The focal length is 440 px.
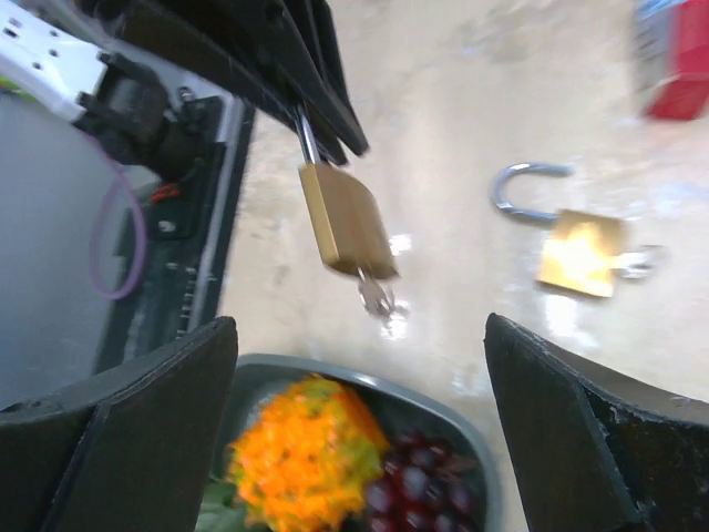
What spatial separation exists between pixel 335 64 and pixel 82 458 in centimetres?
20.8

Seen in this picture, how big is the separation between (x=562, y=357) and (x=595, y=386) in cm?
1.8

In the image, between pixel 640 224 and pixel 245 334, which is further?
pixel 245 334

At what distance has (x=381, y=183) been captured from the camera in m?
0.442

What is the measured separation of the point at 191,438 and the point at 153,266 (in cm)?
44.7

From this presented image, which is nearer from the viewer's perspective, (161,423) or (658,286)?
(161,423)

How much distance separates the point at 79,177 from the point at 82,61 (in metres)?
0.275

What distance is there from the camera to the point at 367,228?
7.68 inches

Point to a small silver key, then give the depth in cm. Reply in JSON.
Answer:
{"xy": [374, 295], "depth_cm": 19.6}

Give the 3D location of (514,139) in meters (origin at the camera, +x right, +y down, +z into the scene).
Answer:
(0.142, -0.126, 0.408)

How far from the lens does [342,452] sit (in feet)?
0.915

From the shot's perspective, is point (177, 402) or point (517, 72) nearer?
point (177, 402)

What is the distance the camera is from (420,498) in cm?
27.5

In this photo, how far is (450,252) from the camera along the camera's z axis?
0.393 meters

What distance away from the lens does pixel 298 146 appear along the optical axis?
1.631ft

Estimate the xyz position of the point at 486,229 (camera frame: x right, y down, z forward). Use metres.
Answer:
(0.110, -0.038, 0.388)

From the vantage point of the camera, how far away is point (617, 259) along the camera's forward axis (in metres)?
0.329

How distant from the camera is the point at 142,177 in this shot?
55.6 centimetres
